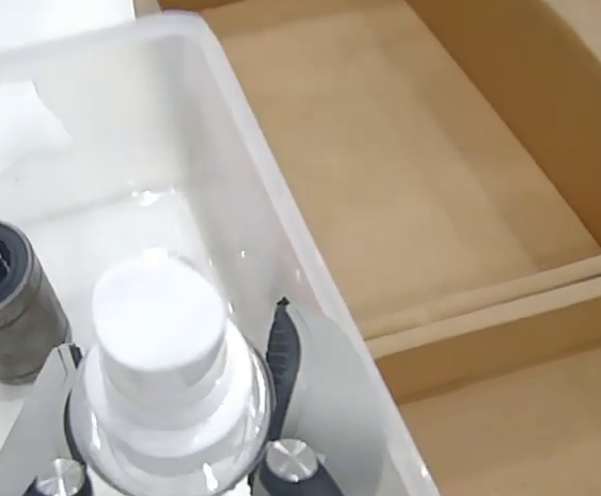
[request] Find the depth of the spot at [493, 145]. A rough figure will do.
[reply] That's 14 inches.
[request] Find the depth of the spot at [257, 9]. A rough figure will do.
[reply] That's 17 inches.
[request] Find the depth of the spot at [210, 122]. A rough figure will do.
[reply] That's 10 inches.
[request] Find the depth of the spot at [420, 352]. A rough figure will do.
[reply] That's 8 inches.
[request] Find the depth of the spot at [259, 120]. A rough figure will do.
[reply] That's 14 inches.
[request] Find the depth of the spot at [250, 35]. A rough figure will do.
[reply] That's 16 inches.
